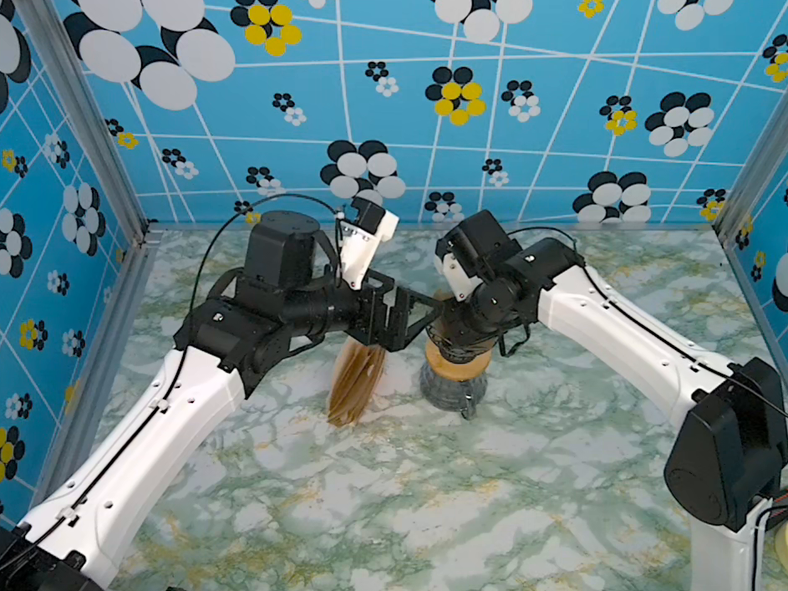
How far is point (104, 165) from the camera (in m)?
1.113
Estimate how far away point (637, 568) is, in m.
0.827
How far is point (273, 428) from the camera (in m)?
0.961
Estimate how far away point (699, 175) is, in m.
1.170
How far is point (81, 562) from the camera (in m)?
0.404
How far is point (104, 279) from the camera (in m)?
1.160
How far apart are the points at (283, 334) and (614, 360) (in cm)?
30.8
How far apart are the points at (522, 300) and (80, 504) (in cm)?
43.6
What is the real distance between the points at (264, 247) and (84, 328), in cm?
69.8
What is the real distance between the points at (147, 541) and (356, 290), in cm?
50.5
